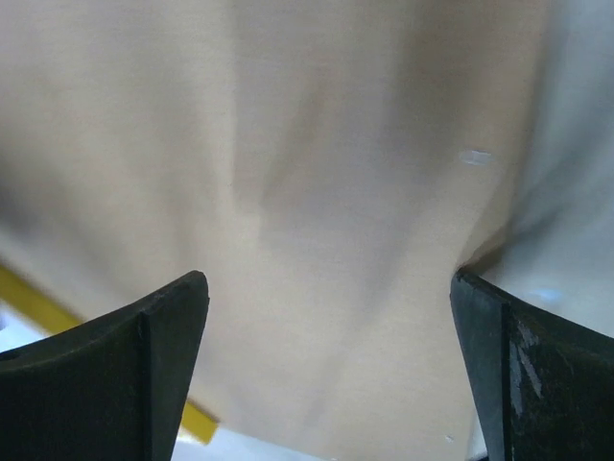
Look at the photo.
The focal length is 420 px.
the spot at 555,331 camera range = 8.5 cm
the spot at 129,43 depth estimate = 12.6 cm
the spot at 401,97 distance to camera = 10.6 cm
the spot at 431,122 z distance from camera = 10.7 cm
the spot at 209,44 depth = 11.6 cm
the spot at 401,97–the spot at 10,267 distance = 29.0 cm
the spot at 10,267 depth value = 28.5 cm
